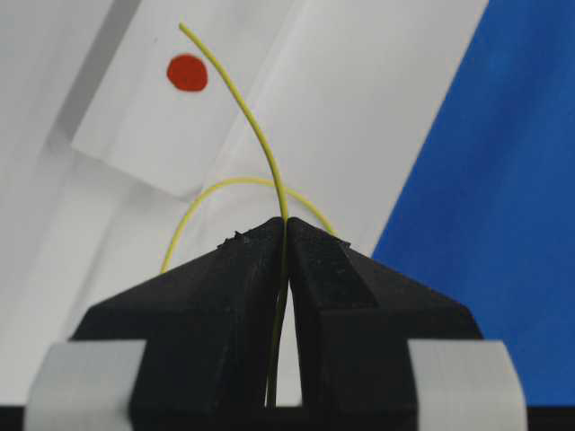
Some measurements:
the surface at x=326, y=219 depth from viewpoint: 27 centimeters
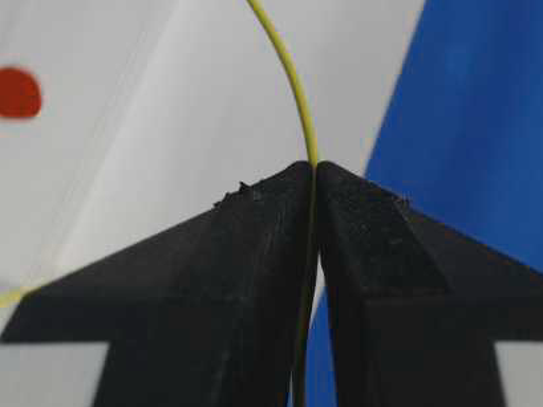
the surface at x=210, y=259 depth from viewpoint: 9 centimeters
